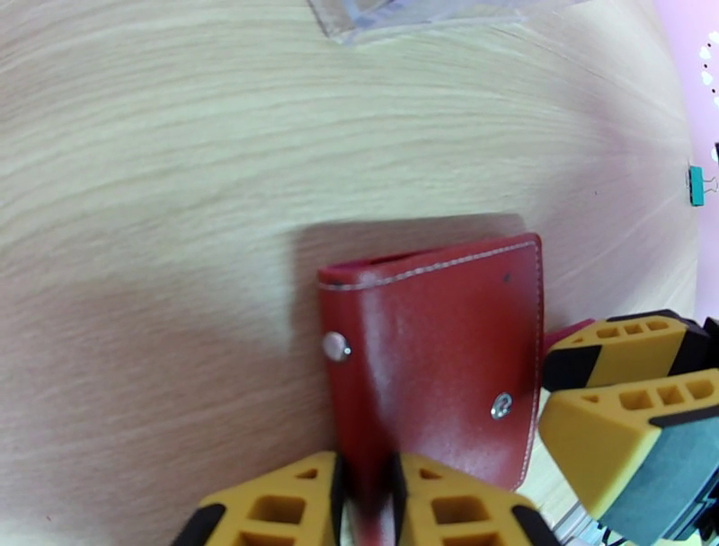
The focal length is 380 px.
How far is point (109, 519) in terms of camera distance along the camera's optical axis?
6.3 cm

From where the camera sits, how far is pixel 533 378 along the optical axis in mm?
118

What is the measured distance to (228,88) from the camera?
7.0 cm

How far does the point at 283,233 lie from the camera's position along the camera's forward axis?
0.08 meters

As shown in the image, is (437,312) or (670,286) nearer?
(437,312)

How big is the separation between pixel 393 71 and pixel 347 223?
0.144 feet

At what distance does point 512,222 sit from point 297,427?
0.303 ft

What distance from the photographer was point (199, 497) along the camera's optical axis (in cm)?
7.6

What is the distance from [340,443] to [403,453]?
0.63 inches

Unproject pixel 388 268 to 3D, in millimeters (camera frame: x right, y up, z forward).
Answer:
(6, 2, 80)

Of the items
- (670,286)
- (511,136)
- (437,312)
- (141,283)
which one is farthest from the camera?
(670,286)

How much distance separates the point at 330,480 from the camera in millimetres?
73

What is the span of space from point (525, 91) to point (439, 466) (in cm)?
12.8

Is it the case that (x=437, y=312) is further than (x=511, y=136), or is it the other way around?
(x=511, y=136)

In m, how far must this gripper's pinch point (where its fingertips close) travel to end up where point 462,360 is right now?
0.04

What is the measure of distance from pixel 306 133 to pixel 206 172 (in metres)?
0.02

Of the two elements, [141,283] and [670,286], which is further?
[670,286]

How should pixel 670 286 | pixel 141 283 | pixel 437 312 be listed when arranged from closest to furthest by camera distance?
pixel 141 283
pixel 437 312
pixel 670 286

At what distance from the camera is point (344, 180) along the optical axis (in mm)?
87

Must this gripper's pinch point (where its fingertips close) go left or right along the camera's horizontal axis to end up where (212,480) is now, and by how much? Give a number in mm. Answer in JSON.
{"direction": "left", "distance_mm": 39}

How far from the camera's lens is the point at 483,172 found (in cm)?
10.9

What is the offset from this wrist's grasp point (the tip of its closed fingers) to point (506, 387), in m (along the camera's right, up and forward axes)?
(0.043, 0.015, 0.019)

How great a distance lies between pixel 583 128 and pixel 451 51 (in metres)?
0.09

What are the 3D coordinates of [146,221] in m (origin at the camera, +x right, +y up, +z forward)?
(-0.043, 0.012, 0.066)

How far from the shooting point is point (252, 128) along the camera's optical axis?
0.243ft

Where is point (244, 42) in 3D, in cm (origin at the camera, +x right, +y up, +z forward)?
(-2.7, 5.4, 6.9)

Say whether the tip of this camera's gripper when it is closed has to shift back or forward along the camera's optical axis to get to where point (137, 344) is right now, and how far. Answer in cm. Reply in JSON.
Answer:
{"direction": "back", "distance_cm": 2.3}
